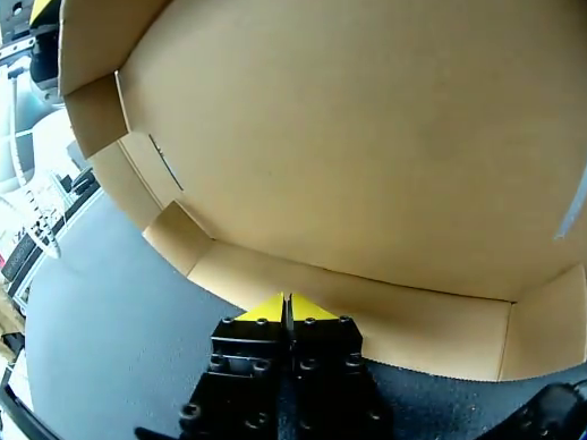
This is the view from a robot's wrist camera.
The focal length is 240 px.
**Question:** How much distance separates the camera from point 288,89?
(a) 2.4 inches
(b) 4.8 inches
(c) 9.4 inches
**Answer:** a

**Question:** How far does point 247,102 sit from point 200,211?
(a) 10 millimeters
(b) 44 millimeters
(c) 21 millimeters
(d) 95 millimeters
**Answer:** d

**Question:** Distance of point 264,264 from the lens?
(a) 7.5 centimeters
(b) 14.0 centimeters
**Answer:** b

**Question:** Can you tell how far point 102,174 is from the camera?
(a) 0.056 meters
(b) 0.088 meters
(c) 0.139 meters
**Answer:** c

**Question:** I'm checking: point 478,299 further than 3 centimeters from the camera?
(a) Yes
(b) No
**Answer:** a

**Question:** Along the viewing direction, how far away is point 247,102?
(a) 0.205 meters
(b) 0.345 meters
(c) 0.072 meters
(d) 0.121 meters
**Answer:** c

